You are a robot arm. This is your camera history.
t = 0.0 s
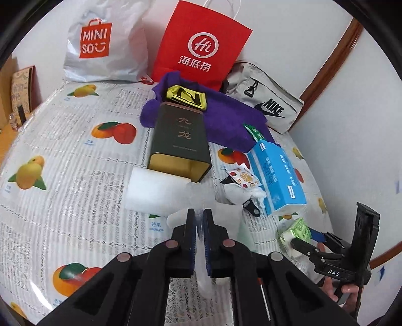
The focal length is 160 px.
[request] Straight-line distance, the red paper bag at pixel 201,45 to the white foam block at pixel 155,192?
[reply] 409 mm
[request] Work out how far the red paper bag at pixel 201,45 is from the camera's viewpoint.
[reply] 317 mm
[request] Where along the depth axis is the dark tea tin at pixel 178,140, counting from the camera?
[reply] 194 mm
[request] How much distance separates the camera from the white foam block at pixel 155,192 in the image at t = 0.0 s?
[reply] 175 mm
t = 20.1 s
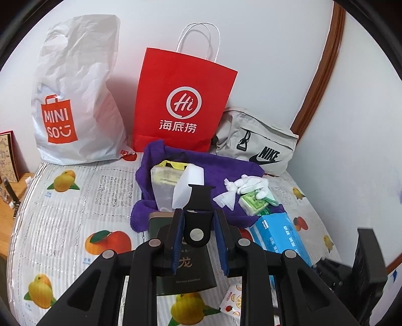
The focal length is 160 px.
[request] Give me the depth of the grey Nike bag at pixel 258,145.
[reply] 452 mm
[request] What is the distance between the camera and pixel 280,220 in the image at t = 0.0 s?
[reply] 276 mm
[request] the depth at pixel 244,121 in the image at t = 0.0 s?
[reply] 454 mm
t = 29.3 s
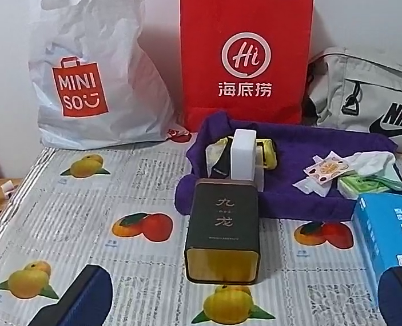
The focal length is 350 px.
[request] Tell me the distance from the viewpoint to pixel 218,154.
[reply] 552 mm
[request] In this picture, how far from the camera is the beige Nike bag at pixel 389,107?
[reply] 581 mm
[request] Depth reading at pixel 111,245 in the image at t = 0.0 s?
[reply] 144 mm
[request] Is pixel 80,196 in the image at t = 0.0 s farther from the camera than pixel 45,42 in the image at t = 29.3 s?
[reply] No
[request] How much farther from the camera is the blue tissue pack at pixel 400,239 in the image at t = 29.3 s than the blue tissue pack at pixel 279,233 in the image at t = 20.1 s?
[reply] 94 mm
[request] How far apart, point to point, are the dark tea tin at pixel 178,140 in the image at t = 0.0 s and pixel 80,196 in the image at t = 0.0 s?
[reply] 153 mm
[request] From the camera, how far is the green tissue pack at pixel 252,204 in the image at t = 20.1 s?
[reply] 336 mm
